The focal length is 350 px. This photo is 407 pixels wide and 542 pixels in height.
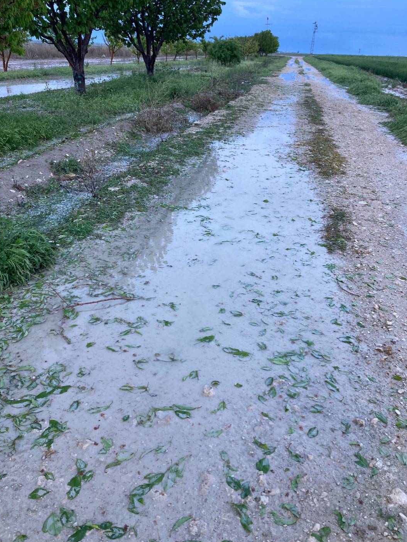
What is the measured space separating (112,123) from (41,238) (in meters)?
7.05

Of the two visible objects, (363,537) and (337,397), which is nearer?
(363,537)

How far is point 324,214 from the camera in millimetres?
6345

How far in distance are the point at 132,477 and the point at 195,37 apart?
2585cm

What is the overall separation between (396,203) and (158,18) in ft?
63.8

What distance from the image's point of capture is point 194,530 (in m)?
2.21

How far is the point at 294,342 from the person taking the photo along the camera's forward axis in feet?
12.0

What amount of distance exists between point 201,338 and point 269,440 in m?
1.25

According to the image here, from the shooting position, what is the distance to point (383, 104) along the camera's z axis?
17.5 metres

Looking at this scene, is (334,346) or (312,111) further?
(312,111)

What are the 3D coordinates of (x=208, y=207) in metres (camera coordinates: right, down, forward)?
(0.09, -1.20, 6.62)

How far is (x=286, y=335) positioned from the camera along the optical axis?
3.74 m

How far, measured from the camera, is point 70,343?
3589mm

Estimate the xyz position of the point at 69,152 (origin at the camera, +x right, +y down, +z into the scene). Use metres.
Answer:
(-3.18, -2.82, 8.31)

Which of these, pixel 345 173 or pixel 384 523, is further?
pixel 345 173

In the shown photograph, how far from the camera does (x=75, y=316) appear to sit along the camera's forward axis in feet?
12.8

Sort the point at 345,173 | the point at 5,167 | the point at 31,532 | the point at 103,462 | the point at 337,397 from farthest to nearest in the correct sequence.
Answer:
the point at 345,173 > the point at 5,167 > the point at 337,397 > the point at 103,462 > the point at 31,532

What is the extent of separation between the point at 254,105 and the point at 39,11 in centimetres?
950

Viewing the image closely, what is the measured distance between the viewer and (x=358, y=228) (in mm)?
5854

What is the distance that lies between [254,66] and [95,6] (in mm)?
29473

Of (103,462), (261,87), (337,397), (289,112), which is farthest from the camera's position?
(261,87)

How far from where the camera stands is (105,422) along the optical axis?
9.33 feet

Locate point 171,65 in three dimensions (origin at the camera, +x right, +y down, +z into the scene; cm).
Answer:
(-321, -2087, 3554)
